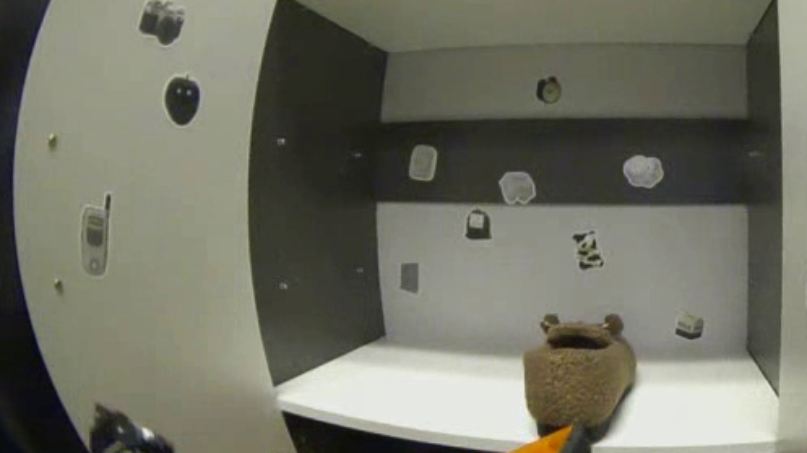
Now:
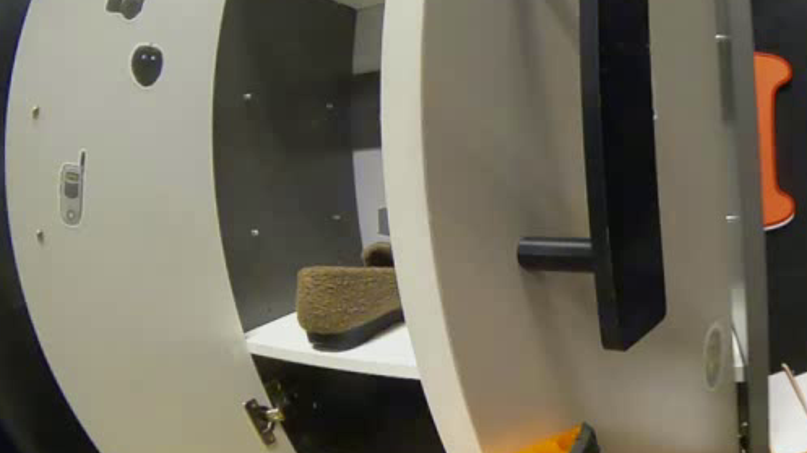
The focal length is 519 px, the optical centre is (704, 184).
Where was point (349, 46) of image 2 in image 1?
[379, 92]
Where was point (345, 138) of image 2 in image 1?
[370, 190]
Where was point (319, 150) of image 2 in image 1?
[345, 200]
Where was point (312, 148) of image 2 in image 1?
[339, 199]
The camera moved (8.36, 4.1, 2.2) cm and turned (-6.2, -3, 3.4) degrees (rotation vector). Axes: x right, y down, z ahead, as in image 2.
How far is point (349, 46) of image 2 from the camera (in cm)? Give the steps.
Same point in image 1: (379, 92)
Lens distortion: too large to triangulate
Estimated depth ≈ 60.9 cm
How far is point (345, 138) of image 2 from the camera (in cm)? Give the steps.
Same point in image 1: (370, 190)
Lens distortion: too large to triangulate
Estimated depth ≈ 61.3 cm
